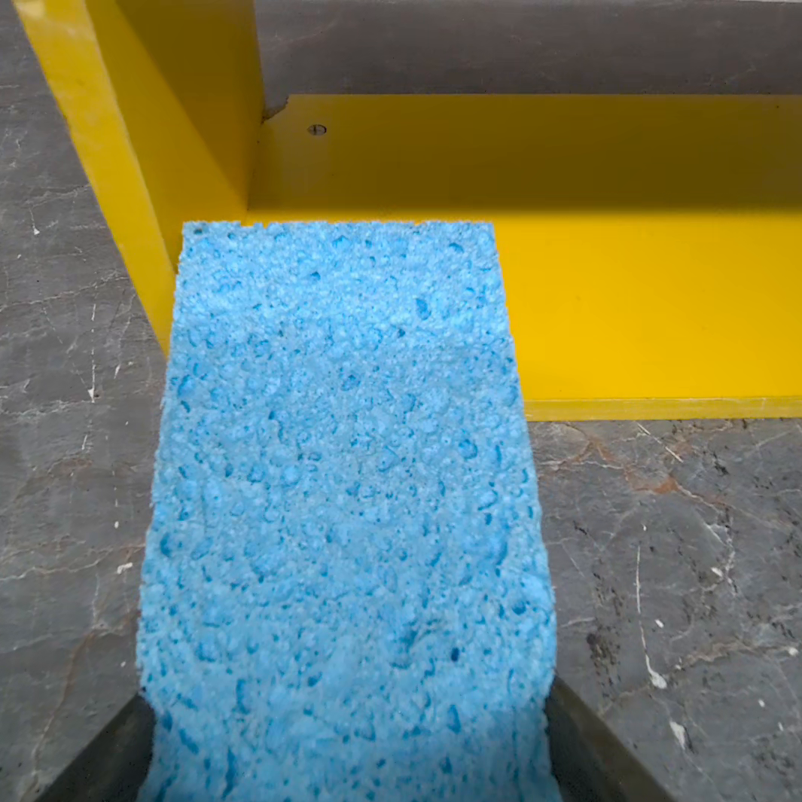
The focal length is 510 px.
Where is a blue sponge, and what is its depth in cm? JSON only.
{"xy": [345, 641], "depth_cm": 8.1}
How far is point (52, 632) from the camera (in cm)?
14.7
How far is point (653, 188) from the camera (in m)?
0.240
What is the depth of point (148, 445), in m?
0.180
